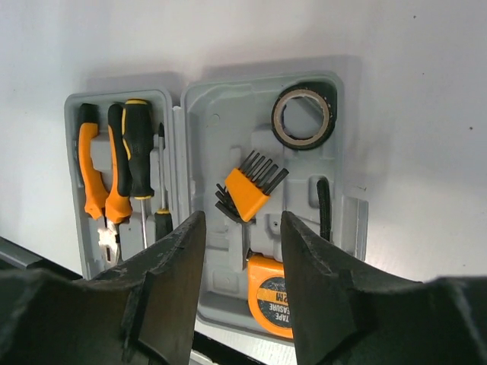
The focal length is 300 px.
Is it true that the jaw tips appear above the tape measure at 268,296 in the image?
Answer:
Yes
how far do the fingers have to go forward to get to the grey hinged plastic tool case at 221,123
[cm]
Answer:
10.1 cm
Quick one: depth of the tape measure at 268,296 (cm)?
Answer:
22.3 cm
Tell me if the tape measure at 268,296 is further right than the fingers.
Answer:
Yes
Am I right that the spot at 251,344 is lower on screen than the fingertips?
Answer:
Yes
